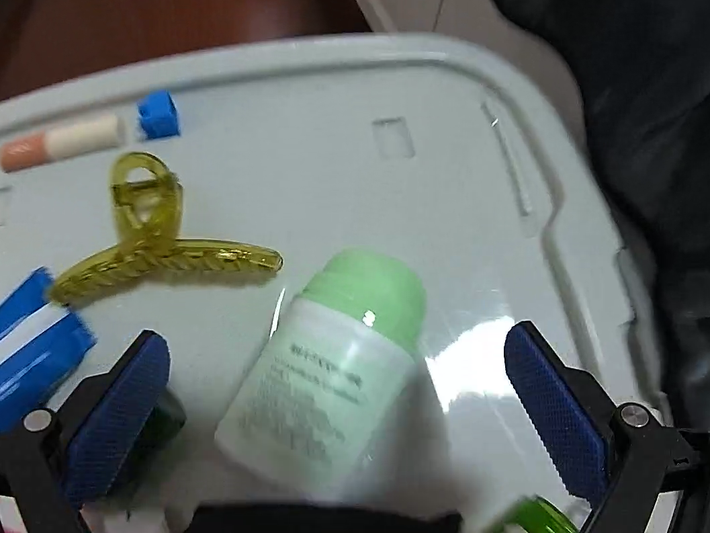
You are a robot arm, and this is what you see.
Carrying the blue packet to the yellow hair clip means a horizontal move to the right in the frame.
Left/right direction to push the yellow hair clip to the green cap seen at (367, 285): right.
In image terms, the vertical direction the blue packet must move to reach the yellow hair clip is up.
